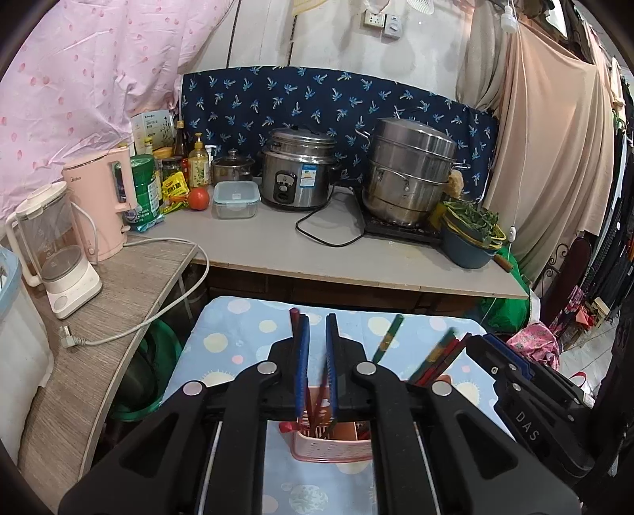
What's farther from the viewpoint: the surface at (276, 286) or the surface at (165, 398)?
surface at (276, 286)
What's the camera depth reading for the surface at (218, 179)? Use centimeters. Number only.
87.0
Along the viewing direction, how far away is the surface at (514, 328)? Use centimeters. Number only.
76.4
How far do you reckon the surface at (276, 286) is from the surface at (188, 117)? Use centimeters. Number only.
86.2
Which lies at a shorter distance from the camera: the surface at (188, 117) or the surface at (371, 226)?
surface at (371, 226)
